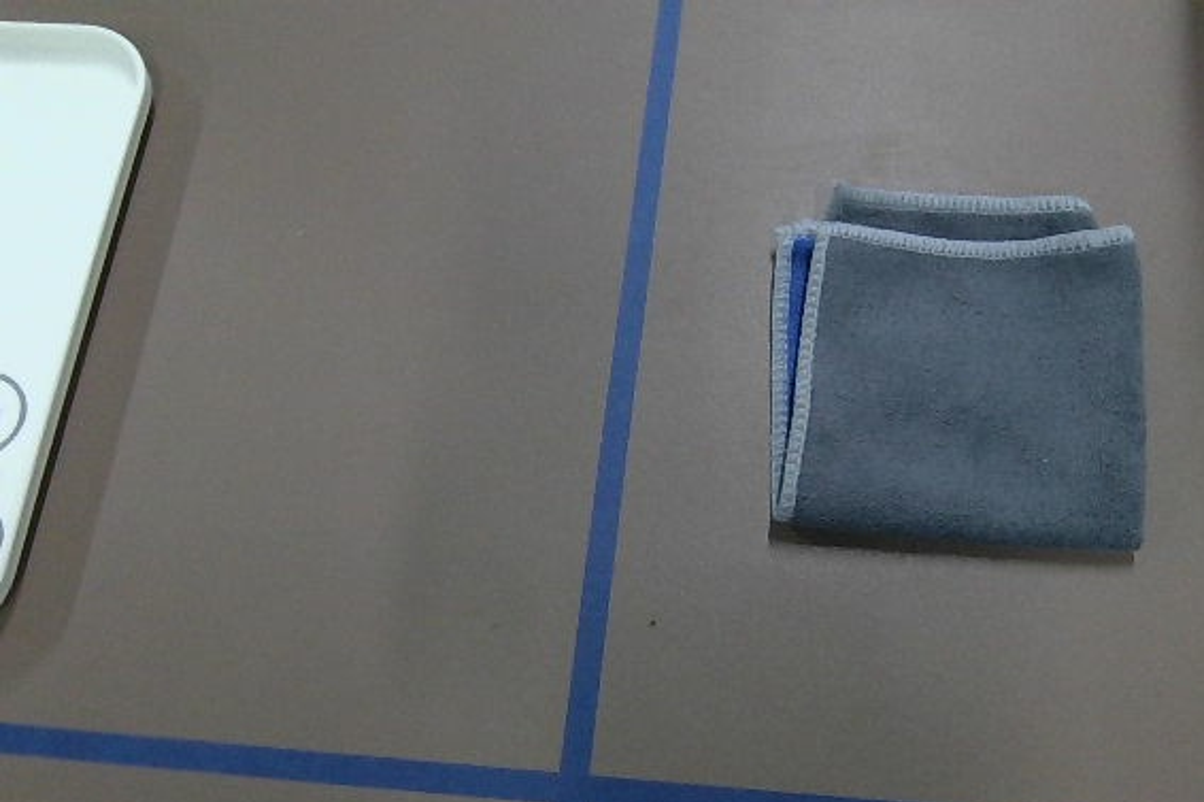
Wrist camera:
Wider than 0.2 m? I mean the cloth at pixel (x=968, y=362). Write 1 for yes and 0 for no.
0
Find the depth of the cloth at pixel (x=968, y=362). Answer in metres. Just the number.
0.348
